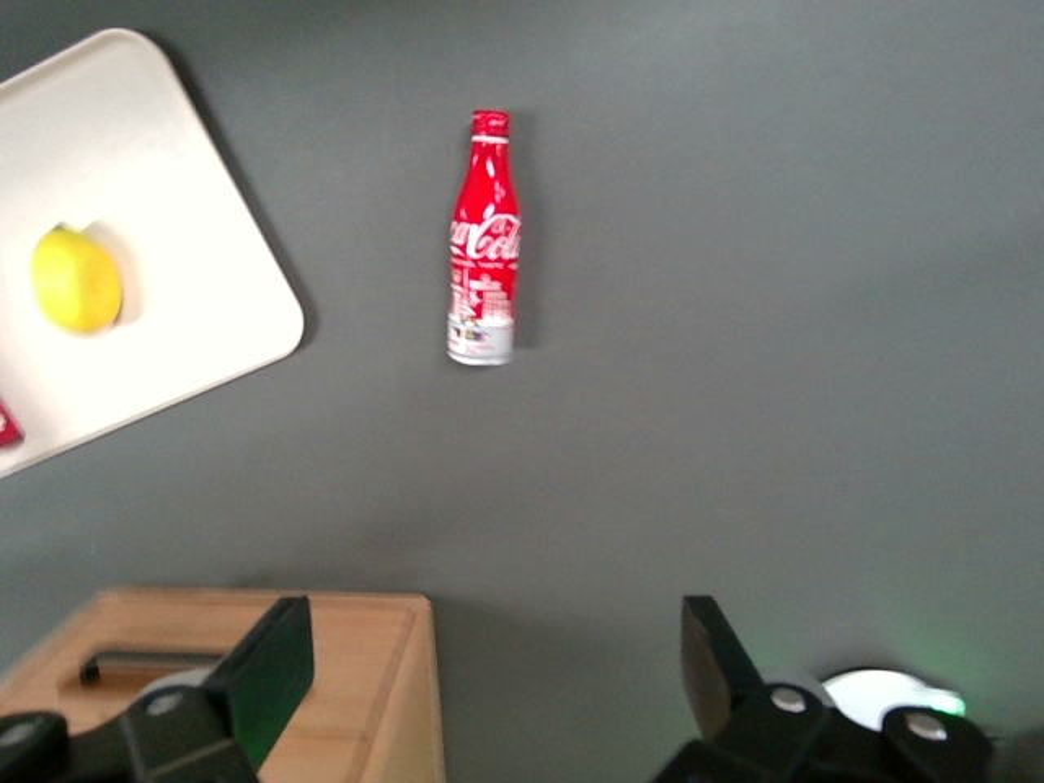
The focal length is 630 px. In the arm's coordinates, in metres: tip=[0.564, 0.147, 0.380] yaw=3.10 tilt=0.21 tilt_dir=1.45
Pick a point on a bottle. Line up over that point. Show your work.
Bottle: at (486, 221)
Going straight down, the gripper lands at: (525, 304)
Offset right in the image ≈ -0.025 m
Offset up in the image ≈ 0.069 m
Image right, in the arm's axes = (cos(yaw), sin(yaw)) = (cos(3.10), sin(3.10)) = (-0.999, 0.042)
Image up, in the arm's axes = (-sin(yaw), cos(yaw)) = (-0.042, -0.999)
Move = offset right × image right + offset up × image up = -0.025 × (-0.999, 0.042) + 0.069 × (-0.042, -0.999) = (0.022, -0.070) m
Goal = tip + move = (0.564, 0.147) + (0.022, -0.070) = (0.586, 0.077) m
Distance to move = √(0.022² + (-0.070)²) = 0.073 m
Lined up before the move (within 0.02 m)? 0.073 ≥ 0.02, so no
